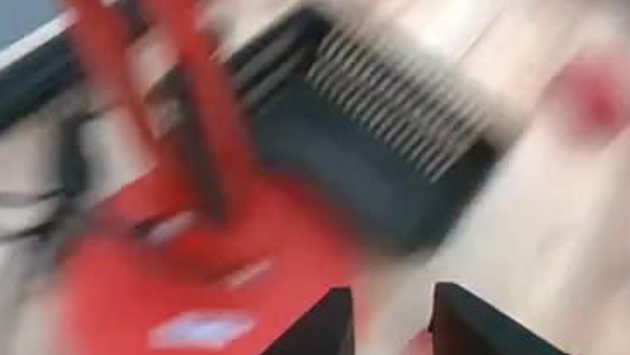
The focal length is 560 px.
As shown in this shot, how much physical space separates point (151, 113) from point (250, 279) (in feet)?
0.38

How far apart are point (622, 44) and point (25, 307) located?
0.50 meters

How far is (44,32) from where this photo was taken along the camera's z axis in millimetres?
344

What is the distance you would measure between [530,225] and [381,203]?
0.12 metres

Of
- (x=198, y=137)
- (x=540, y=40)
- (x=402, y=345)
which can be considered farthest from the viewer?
(x=540, y=40)

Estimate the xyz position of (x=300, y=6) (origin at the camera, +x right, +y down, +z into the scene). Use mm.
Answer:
(-8, -104, 352)

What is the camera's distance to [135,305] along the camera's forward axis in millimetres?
257

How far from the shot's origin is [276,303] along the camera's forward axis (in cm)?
27.1

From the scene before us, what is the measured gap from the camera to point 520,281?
1.114 ft

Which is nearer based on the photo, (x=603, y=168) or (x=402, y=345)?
(x=402, y=345)

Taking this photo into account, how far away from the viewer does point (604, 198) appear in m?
0.39

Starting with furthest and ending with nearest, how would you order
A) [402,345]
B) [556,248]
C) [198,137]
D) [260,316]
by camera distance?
[556,248] → [402,345] → [260,316] → [198,137]

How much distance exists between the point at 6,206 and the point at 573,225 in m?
0.34

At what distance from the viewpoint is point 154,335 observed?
0.25 meters

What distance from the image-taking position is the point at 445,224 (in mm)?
322

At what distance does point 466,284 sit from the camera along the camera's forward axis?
330 mm

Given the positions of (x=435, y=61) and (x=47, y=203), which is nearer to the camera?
(x=47, y=203)

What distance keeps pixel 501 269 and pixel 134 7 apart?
0.28 m

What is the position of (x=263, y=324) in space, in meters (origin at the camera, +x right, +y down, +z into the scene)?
(-0.024, 0.070, 0.264)

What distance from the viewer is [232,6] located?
40.6 cm

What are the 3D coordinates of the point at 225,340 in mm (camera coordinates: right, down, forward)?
(-41, 75, 258)

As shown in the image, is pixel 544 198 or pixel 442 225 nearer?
pixel 442 225

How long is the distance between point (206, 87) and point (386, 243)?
0.582ft
